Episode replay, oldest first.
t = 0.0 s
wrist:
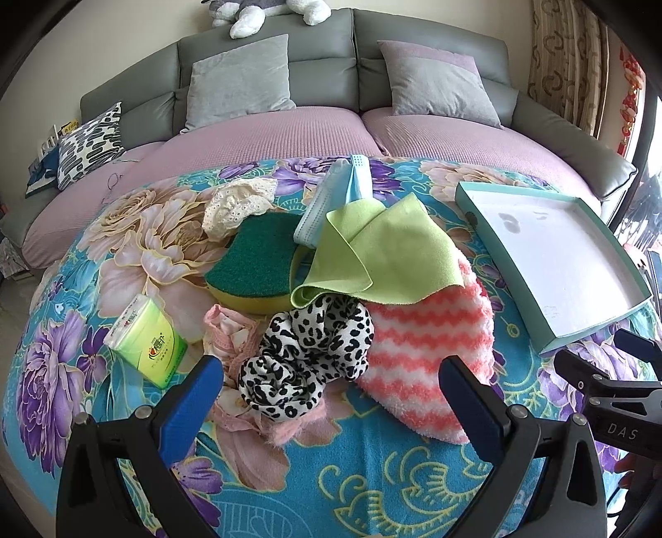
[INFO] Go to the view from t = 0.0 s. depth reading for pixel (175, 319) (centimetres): 20.2
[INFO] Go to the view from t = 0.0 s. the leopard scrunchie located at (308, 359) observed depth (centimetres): 14.7
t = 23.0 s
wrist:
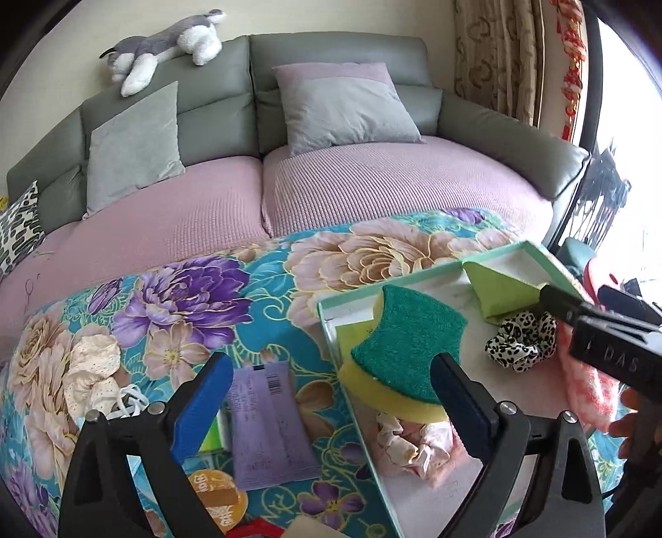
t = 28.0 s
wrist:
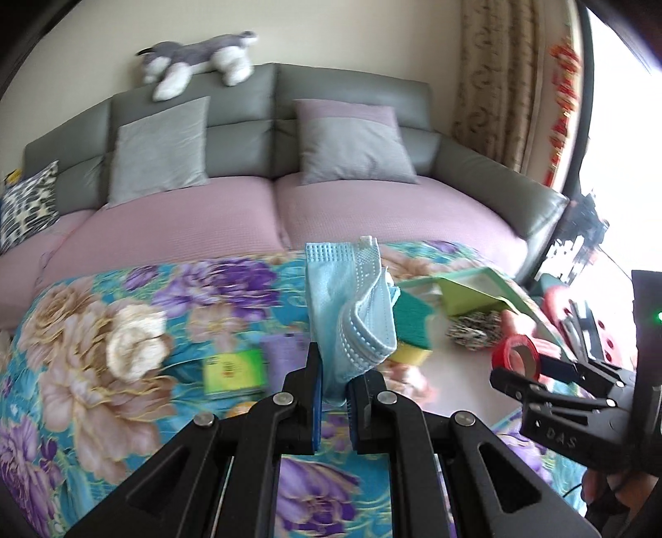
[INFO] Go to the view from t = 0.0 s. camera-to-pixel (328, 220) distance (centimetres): 18.2
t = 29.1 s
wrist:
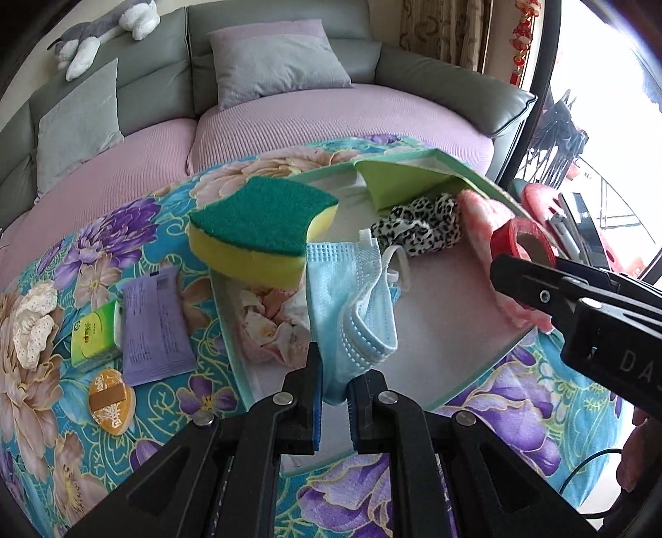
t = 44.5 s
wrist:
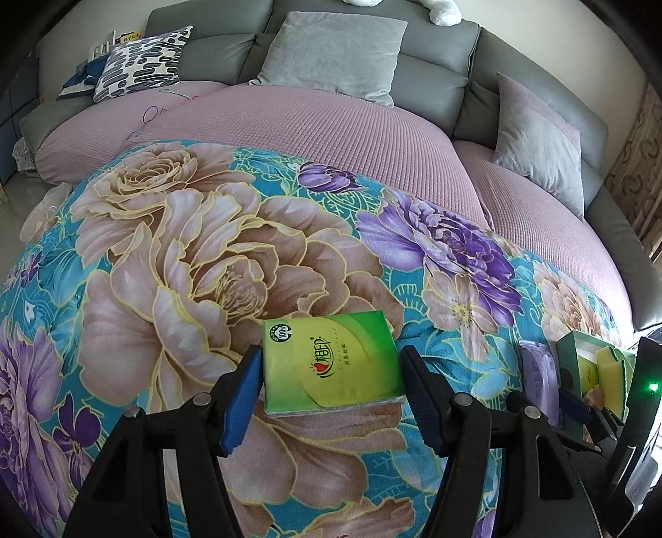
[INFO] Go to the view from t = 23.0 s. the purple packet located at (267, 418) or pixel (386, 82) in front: purple packet located at (267, 418)
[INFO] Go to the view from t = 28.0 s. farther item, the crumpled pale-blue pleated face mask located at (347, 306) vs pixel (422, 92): pixel (422, 92)
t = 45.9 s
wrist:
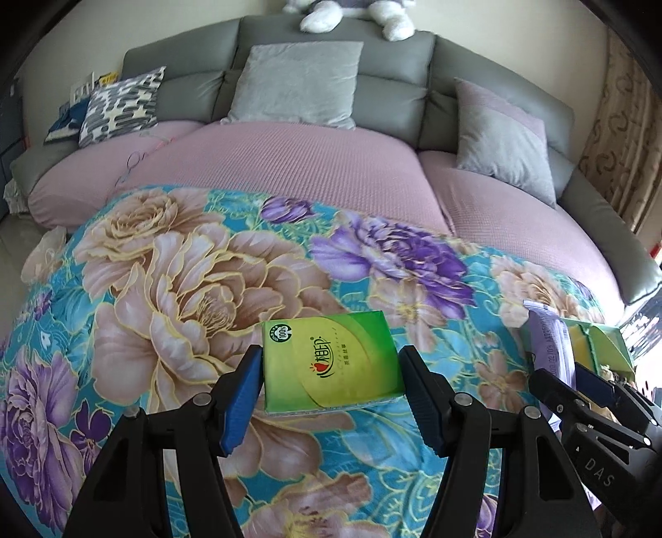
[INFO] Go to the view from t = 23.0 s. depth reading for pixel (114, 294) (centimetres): 28.0
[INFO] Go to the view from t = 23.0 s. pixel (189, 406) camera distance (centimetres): 7.0
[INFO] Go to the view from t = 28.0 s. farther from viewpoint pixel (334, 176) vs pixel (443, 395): pixel (334, 176)
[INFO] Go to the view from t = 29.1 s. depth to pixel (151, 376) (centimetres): 14.1
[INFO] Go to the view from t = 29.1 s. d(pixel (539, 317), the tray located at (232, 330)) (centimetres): 21.0
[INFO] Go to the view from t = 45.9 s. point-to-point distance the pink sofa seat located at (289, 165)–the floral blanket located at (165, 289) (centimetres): 32.3
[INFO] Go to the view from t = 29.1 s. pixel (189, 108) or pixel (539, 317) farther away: pixel (189, 108)
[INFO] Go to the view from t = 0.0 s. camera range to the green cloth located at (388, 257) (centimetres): 16.8
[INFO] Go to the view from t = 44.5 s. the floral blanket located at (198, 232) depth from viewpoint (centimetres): 19.6
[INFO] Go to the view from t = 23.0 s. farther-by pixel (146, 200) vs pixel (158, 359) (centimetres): 26.9
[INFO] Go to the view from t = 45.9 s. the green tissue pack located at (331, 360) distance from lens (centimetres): 10.9
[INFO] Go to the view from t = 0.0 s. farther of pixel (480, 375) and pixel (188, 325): pixel (188, 325)
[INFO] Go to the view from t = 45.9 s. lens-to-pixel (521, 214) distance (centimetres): 46.7
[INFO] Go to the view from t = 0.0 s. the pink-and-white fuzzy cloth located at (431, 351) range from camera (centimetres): 15.2
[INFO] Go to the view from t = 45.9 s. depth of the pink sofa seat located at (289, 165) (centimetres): 43.1
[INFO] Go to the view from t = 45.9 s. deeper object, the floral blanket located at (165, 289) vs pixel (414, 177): pixel (414, 177)
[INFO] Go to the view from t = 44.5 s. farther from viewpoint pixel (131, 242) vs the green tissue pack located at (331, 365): pixel (131, 242)
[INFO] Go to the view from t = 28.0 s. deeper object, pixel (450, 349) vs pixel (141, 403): pixel (450, 349)
